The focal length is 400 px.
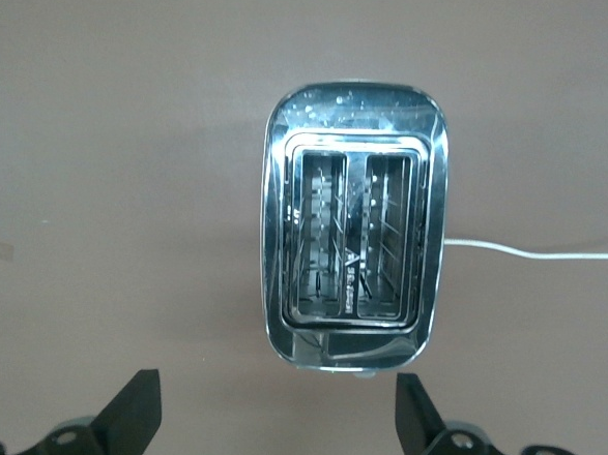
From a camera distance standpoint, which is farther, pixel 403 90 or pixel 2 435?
pixel 2 435

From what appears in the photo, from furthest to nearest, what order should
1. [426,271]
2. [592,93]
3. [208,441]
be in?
[208,441]
[592,93]
[426,271]

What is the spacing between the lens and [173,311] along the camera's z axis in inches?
21.29

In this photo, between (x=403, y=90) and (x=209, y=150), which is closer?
(x=403, y=90)

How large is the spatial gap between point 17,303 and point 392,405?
0.536 m

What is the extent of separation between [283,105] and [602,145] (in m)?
0.427

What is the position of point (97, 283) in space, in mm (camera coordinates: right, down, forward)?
(-277, 76, 537)

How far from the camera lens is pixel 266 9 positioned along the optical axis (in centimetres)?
48.3

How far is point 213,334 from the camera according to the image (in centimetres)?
54.5

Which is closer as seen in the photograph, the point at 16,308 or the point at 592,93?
the point at 592,93

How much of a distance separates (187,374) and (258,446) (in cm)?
14.7

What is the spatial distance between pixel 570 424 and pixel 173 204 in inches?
24.75

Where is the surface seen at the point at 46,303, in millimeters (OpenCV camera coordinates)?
(-351, 104, 543)

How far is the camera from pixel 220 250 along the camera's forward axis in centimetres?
52.7

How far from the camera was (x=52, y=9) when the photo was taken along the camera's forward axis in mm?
489

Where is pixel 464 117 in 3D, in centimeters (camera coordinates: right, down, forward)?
(19.9, -13.7, 49.6)

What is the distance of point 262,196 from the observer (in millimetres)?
337

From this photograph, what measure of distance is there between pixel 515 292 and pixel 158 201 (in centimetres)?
48.4

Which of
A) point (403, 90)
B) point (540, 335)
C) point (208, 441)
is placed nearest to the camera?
point (403, 90)

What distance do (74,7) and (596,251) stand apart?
0.725m

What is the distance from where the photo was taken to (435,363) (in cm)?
54.4

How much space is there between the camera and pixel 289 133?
324 mm

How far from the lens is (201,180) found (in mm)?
514
